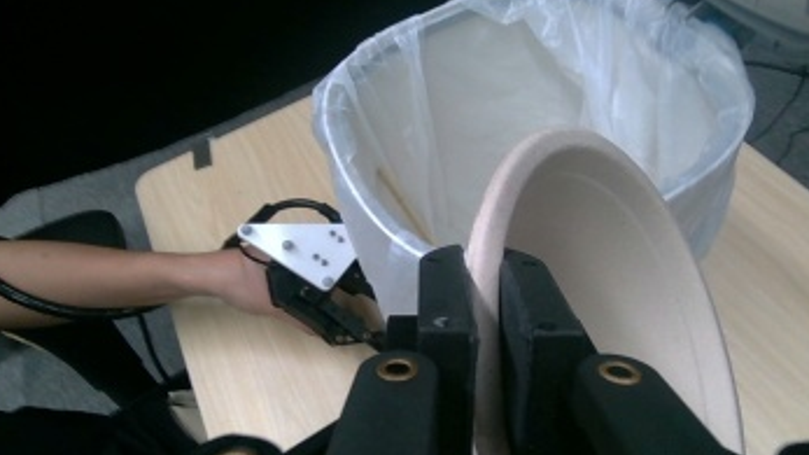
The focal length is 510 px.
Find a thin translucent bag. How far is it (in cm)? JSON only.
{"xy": [586, 75], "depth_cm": 32.7}
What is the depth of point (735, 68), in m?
0.25
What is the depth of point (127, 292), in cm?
42.4
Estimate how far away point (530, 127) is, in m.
0.41
